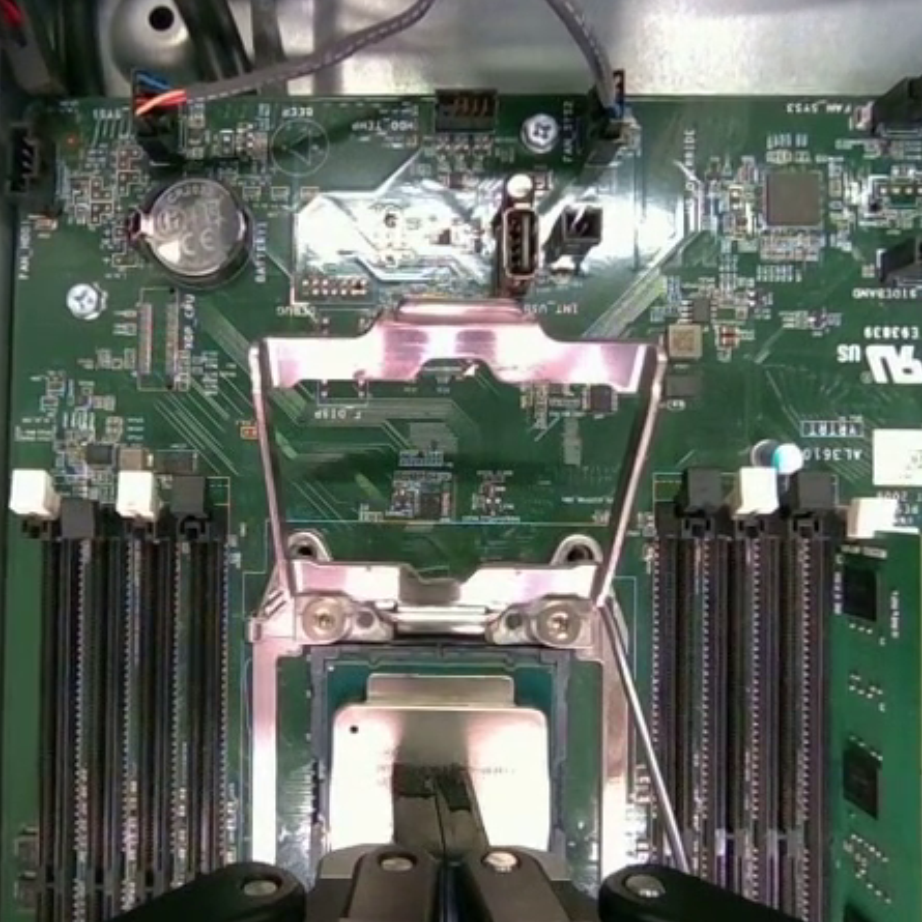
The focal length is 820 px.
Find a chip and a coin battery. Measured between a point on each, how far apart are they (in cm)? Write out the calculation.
Chip: at (386, 759), depth ≈ 15.8 cm
Coin battery: at (195, 226), depth ≈ 16.5 cm
Difference in the image plane ≈ 11.2 cm
Depth difference = 16.5 − 15.8 = 0.7 cm
Straight-line distance = √(difference in the image plane² + depth difference²) = √(11.2² + 0.7²) = 11.2 cm
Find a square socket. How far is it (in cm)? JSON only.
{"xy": [322, 719], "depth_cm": 16.2}
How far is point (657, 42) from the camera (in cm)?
18.3
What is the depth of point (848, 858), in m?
0.152
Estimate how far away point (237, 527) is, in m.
0.168
